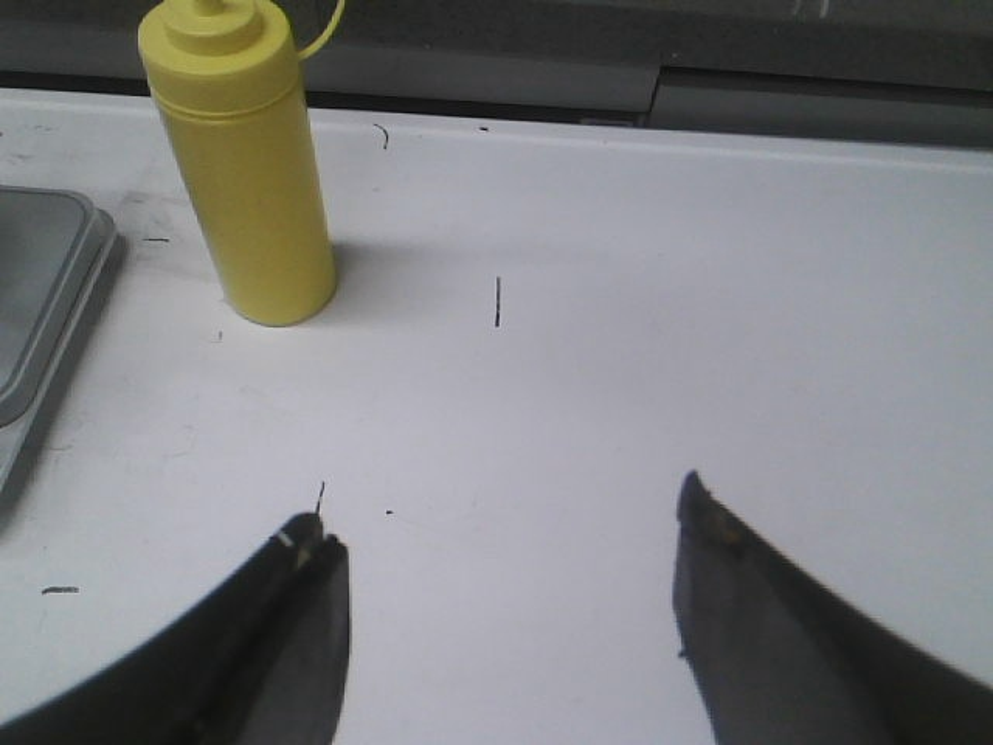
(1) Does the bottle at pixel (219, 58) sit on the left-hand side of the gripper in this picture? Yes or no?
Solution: Yes
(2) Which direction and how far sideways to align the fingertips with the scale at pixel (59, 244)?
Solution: 0.234 metres to the left
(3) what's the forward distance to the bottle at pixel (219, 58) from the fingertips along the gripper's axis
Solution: 0.224 metres
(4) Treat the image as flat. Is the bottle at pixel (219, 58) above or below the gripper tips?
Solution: Above
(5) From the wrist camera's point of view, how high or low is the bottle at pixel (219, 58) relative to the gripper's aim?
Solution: 0.074 metres up
